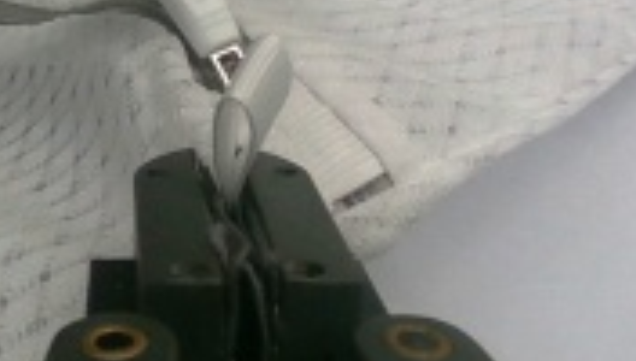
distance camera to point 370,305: 8.1 centimetres.
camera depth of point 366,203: 16.5 centimetres.
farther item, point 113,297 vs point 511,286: Point 511,286.
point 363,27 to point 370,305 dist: 13.5 centimetres.
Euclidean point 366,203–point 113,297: 8.8 centimetres.
